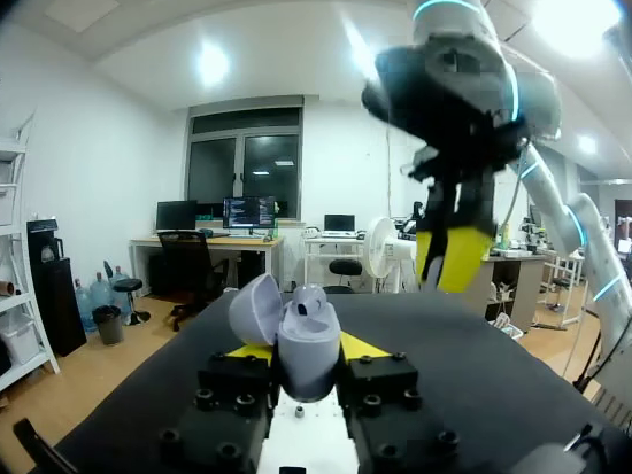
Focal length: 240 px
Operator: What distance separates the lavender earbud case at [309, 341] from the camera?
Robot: Roughly 3.3 in.
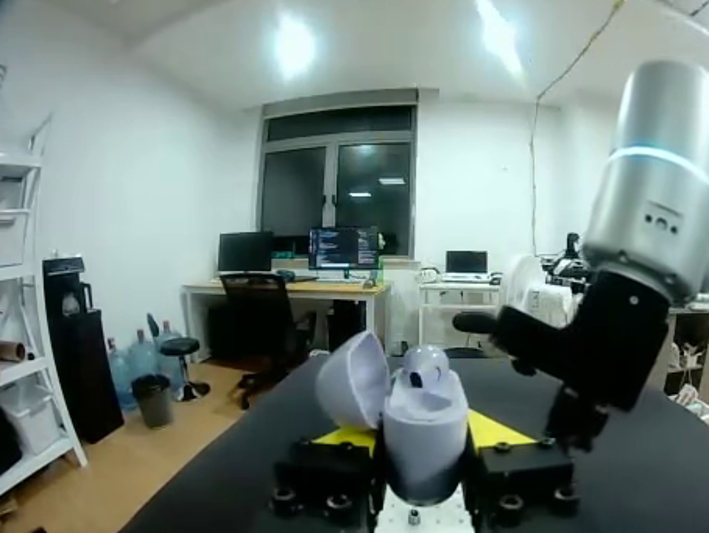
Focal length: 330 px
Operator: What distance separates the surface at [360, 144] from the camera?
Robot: Roughly 120.2 in.
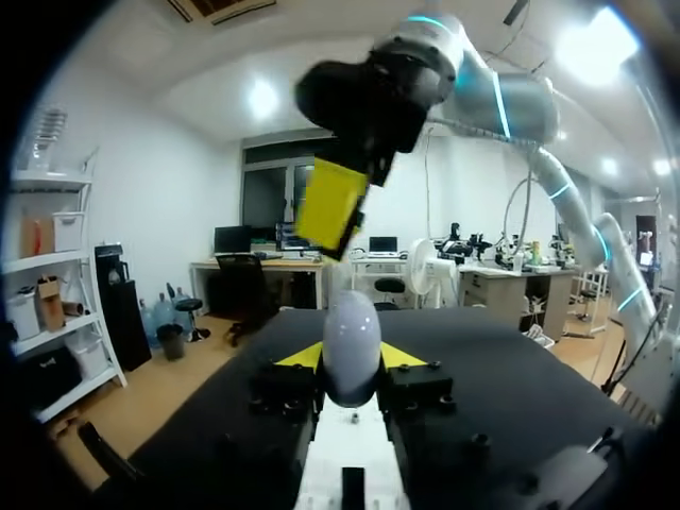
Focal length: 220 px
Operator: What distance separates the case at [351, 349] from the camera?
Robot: Roughly 3.4 in.
